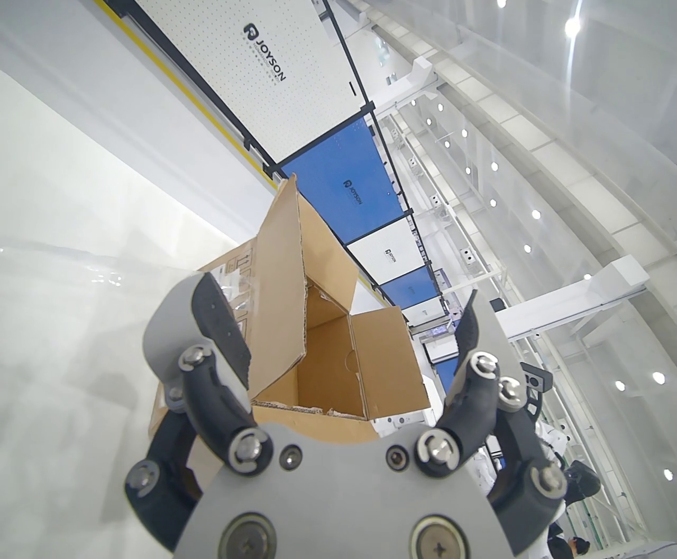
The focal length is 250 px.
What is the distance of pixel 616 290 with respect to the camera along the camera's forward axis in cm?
426.8

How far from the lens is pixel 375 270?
12.913 ft

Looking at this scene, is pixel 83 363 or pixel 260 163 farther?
pixel 260 163

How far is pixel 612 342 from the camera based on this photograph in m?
4.975

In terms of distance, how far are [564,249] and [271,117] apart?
6.352 m

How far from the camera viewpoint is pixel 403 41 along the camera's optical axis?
7.103 metres

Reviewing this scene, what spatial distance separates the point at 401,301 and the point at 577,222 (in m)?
4.045

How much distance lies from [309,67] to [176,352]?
2417mm

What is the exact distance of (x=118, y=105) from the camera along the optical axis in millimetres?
1181

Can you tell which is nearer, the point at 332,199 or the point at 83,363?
the point at 83,363

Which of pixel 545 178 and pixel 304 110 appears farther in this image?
pixel 545 178

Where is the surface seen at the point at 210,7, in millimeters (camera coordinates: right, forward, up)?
(-873, 1476, 1754)

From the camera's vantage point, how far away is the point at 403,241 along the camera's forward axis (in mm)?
3515

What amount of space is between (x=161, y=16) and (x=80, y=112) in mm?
1083

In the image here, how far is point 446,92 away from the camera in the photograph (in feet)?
22.854

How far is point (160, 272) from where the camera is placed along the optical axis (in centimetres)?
38.5

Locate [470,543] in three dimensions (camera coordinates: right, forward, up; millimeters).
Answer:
(25, 46, -52)

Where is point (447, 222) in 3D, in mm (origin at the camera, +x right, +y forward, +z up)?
(2960, 7324, 1681)

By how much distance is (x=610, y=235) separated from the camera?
4269mm

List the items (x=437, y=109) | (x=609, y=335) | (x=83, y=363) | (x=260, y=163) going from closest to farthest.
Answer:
(x=83, y=363), (x=260, y=163), (x=609, y=335), (x=437, y=109)

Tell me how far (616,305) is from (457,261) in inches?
137.31

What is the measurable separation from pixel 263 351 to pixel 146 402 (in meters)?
0.209

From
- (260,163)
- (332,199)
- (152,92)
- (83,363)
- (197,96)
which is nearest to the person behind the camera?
(83,363)
